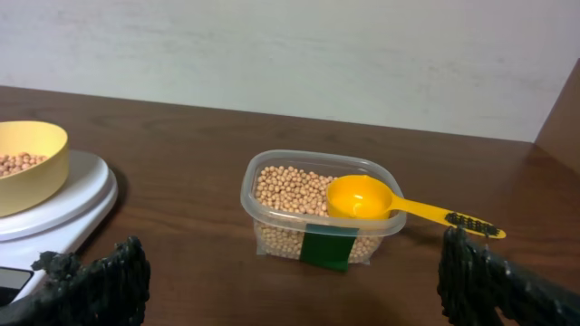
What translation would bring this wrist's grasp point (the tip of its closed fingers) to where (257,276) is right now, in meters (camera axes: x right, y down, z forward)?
(-0.028, 0.075, 0.185)

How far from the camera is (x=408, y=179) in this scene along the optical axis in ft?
1.51

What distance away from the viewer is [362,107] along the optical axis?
61.3 centimetres

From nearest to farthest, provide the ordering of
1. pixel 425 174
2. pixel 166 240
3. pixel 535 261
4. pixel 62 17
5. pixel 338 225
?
pixel 338 225, pixel 166 240, pixel 535 261, pixel 425 174, pixel 62 17

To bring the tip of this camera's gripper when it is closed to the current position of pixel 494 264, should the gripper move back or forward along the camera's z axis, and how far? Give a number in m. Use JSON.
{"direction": "back", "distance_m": 0.025}

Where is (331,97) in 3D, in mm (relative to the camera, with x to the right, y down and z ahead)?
(90, -131, 602)

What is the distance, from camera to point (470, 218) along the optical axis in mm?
261

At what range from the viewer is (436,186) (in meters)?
0.45

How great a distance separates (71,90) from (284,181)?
1.755 ft

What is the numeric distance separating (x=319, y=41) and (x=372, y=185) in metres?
0.35

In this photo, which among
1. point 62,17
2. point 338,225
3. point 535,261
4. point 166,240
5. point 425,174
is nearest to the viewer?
point 338,225

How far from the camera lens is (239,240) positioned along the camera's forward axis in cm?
31.6

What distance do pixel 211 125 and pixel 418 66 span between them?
415mm

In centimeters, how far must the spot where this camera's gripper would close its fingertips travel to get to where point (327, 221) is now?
16.0

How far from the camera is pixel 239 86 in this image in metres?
0.59

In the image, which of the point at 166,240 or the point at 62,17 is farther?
the point at 62,17

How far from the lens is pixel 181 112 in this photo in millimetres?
585

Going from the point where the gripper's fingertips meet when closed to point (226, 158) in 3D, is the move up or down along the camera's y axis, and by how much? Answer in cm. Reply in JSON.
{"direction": "up", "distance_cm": 3.9}

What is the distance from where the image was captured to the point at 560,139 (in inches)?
23.52

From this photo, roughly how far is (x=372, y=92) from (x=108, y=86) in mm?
533

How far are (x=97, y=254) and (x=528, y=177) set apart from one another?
65.3cm

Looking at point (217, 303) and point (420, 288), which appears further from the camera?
point (420, 288)

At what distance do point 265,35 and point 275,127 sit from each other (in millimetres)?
169

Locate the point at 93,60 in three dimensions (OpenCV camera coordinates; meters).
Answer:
(-0.371, -0.194, 0.560)

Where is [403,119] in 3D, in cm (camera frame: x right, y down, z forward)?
(24.9, -9.0, 62.8)

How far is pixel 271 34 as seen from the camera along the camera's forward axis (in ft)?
1.77

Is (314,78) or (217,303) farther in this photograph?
(314,78)
